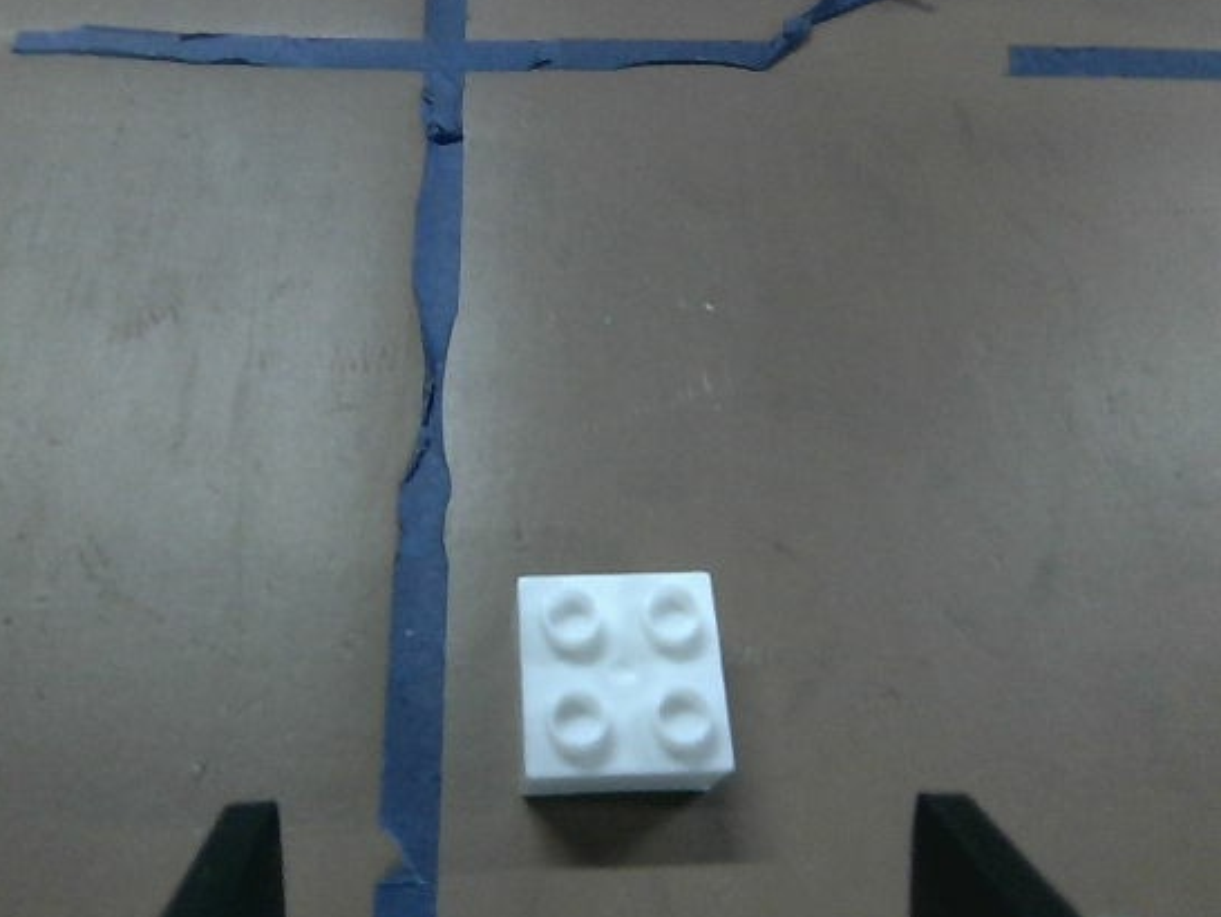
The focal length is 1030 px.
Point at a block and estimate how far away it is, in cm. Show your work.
Pixel: (622, 667)
Opposite edges: (622, 576), (627, 790)
Apparent span = sqrt((627 - 622)^2 + (790 - 576)^2) = 214 px
Physical span ≈ 3.3 cm
Distance = focal length * physical span / apparent span = 1030 * 3.3 / 214 = 15.9 cm
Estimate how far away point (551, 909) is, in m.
0.165
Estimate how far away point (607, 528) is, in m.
0.195
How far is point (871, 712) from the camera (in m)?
0.180
